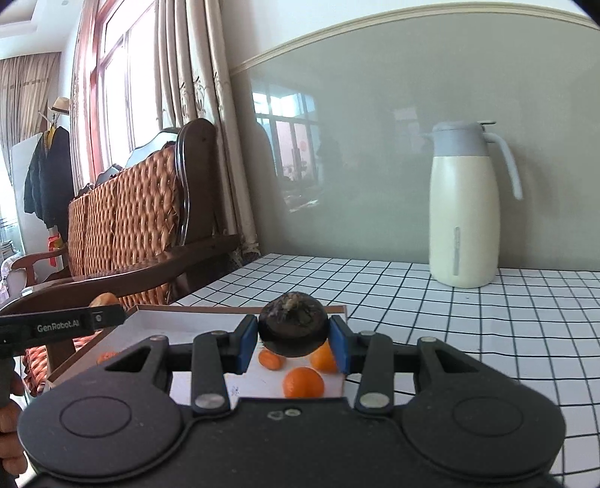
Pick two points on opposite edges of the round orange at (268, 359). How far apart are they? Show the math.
Actual size: about 3.0 cm
Opposite edges: (258, 354), (282, 366)
Apparent size = sqrt((282 - 258)^2 + (366 - 354)^2) = 27 px
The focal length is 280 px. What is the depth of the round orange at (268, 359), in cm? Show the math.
Depth = focal length * actual size / apparent size = 280 * 3.0 / 27 = 31.1 cm
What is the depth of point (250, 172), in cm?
75.7
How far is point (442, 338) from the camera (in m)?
0.300
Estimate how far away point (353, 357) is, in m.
0.093
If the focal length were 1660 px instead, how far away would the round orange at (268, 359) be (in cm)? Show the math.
Depth = focal length * actual size / apparent size = 1660 * 3.0 / 27 = 184.4 cm
